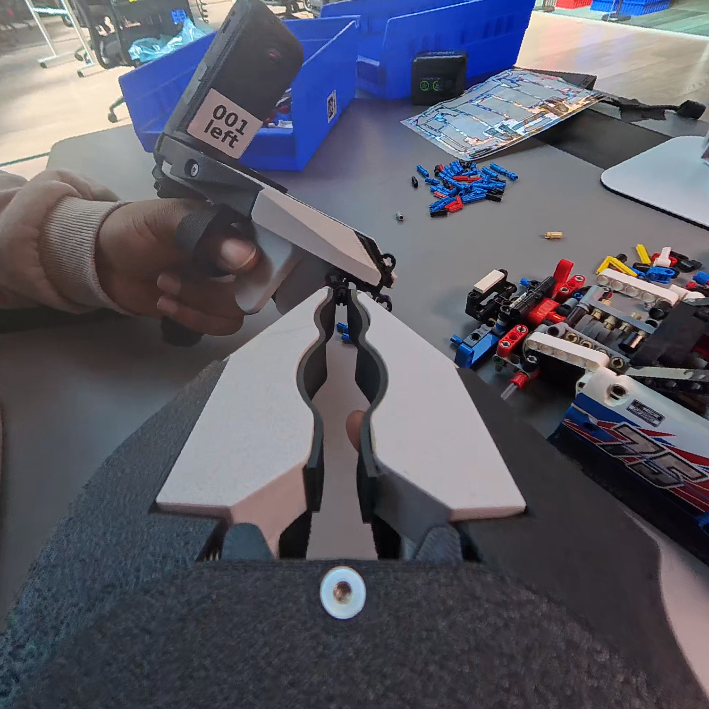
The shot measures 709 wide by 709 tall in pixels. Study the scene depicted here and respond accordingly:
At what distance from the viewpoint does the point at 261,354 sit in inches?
3.87

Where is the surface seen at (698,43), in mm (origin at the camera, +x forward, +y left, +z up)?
(2755, -2585, 2354)

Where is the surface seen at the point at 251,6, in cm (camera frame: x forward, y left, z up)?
(18.3, 5.4, 18.2)

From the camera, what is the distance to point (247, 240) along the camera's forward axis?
0.174 metres

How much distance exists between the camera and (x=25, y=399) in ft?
0.835

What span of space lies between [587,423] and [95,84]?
15.641ft

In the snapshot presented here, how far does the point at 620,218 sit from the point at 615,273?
153mm

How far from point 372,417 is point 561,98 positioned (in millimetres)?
547

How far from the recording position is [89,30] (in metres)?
2.154

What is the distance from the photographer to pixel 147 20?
1979 mm

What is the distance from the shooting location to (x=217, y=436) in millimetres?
77

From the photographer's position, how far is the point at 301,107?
0.384 meters

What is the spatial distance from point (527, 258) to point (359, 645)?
1.040 feet

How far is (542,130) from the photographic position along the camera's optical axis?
16.62 inches

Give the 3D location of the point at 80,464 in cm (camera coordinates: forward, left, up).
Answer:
(22.2, 16.0, -6.2)

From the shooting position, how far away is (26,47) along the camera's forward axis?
4.288 m

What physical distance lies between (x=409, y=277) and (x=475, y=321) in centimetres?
6.6
